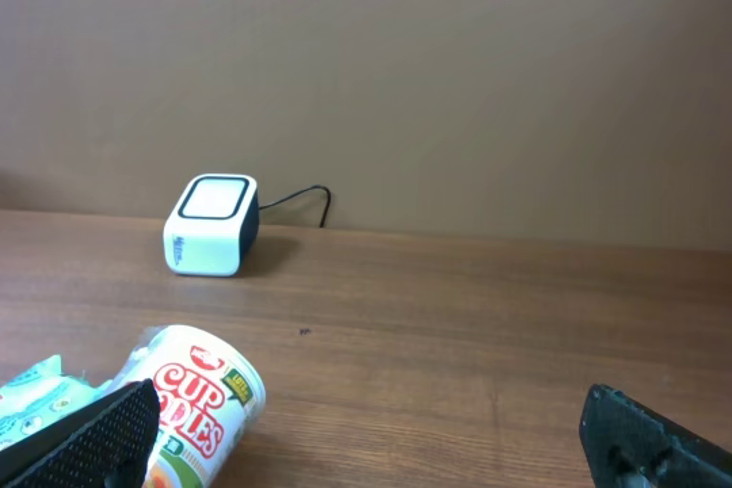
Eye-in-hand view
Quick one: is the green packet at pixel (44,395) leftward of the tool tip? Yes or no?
Yes.
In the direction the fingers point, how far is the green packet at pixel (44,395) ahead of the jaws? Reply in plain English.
The approach-axis offset between the TCP and the green packet at pixel (44,395) is 15.4 cm.
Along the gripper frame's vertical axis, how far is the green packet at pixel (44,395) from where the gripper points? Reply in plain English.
The gripper's vertical error to the green packet at pixel (44,395), expressed in its own frame, is 14.7 cm down.
